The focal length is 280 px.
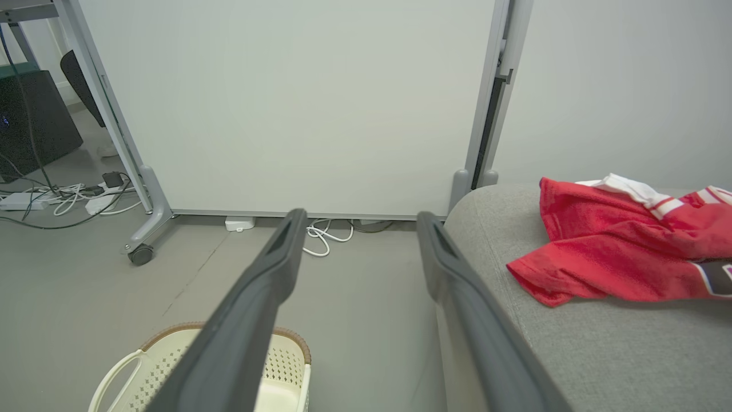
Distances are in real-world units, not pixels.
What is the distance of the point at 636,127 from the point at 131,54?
4.181ft

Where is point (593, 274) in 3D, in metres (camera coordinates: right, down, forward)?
(0.217, 0.068, 0.255)

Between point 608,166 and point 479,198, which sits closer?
point 479,198

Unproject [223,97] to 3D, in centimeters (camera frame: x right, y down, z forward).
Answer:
(-36.2, -27.1, 71.1)

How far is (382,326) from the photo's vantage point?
0.65 metres

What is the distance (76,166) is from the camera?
1473mm

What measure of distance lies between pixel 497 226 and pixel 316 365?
1.487ft

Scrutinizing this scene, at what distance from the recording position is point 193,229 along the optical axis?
95.4 cm

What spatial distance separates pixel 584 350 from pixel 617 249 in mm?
102

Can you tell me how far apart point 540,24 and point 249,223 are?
0.97m

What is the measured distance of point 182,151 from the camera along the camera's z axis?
0.81m

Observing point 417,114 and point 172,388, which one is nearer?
point 172,388

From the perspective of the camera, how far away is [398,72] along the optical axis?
2.138 ft

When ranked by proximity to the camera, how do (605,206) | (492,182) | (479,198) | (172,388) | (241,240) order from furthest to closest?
(241,240) > (492,182) > (479,198) > (605,206) > (172,388)

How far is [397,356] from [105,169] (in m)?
1.73

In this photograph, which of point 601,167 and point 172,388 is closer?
point 172,388

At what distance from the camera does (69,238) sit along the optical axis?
0.93 metres

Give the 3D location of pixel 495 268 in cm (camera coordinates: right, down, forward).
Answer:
(16.2, 8.1, 34.1)

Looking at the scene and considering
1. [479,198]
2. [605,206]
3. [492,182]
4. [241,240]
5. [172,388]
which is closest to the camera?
[172,388]

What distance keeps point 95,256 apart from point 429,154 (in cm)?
107.4

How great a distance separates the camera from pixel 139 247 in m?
0.81

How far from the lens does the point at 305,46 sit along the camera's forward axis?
635 millimetres

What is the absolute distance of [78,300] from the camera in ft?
2.31
